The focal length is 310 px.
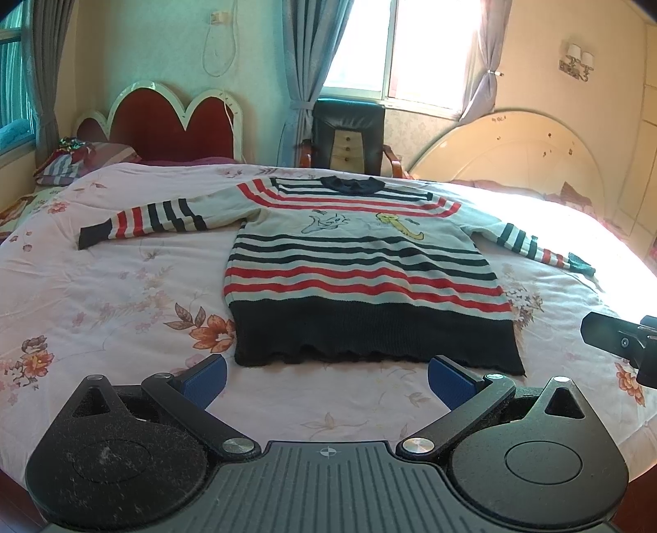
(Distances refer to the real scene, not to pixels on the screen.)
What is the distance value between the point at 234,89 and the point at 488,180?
1.91 meters

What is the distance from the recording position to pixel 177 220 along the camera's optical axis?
0.52 m

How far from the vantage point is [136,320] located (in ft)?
1.10

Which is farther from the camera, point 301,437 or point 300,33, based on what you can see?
point 300,33

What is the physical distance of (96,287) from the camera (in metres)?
0.37

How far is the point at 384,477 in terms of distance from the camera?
2.15 inches

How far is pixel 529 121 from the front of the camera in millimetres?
1677

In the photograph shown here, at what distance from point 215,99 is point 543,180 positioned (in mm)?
2522

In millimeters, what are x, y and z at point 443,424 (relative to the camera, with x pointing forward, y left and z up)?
(71, -30, -37)

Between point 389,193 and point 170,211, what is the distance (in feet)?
1.69

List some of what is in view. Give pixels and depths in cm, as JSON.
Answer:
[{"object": "floral bedspread", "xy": [103, 295], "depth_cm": 36.1}, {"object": "striped sweater", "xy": [361, 263], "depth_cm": 47.2}]

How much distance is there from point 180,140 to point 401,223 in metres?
1.87

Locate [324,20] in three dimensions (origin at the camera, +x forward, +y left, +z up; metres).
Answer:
(1.316, 0.023, 1.562)

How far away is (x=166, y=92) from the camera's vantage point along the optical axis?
1.57 meters

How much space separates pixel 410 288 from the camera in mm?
432

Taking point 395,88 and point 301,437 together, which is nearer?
point 301,437

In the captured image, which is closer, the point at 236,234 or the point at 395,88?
the point at 236,234

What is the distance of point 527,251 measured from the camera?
579 millimetres
